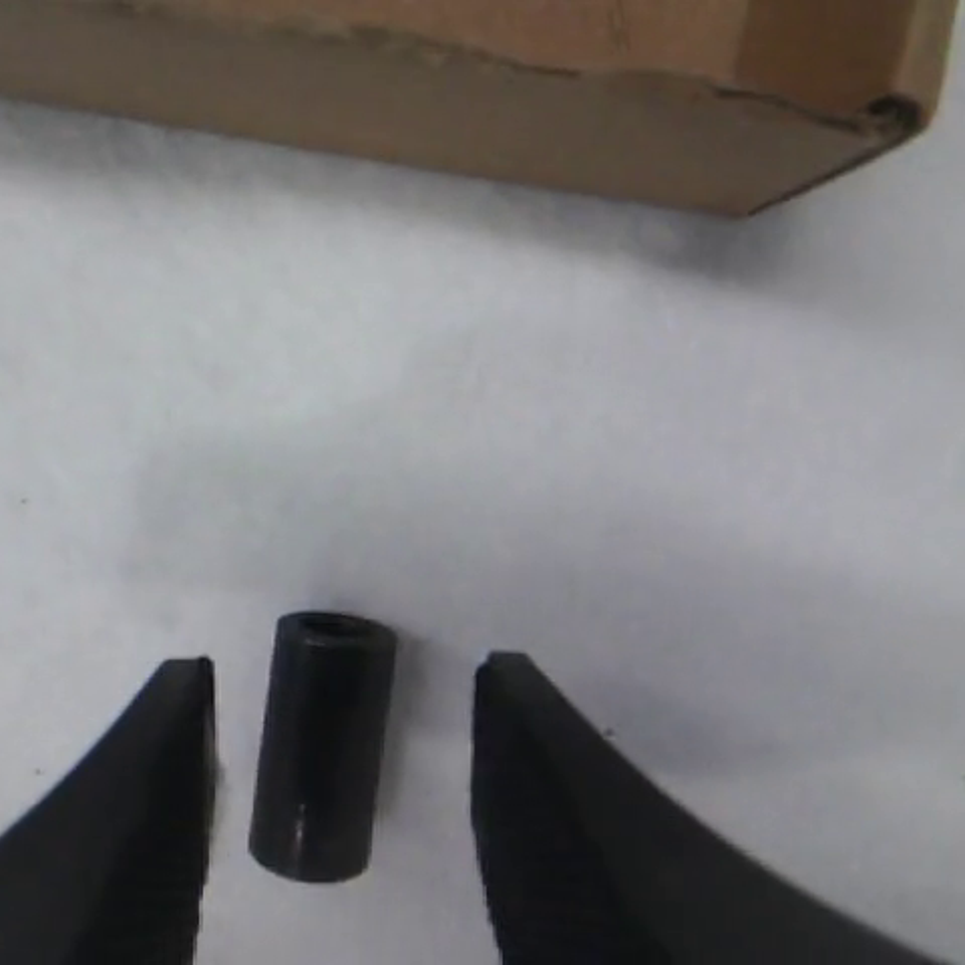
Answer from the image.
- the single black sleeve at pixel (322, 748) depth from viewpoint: 141 mm
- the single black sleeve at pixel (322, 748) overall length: 38 mm
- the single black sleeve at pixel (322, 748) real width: 18 mm
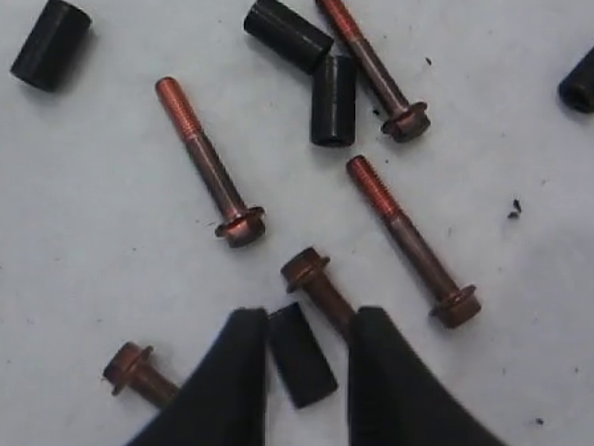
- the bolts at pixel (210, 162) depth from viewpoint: 245 mm
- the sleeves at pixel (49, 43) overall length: 35 mm
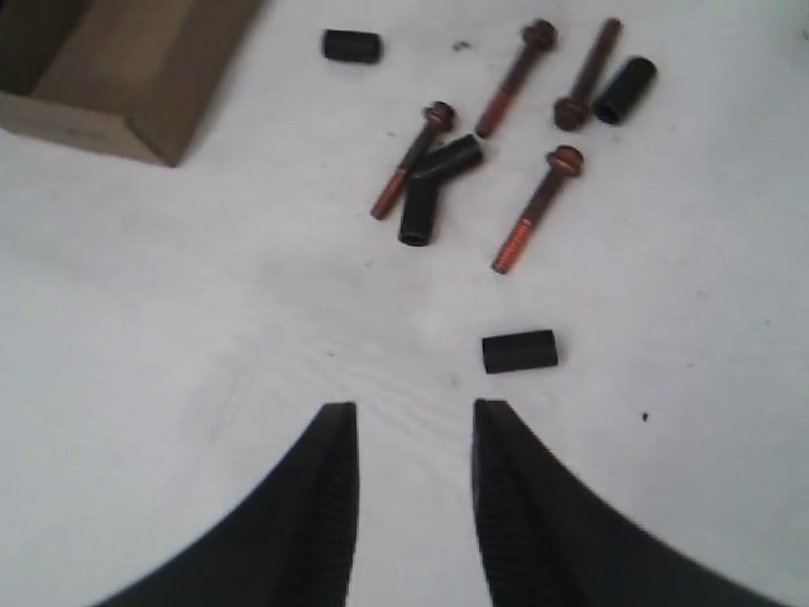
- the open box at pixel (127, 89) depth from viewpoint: 425 mm
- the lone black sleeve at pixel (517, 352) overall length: 34 mm
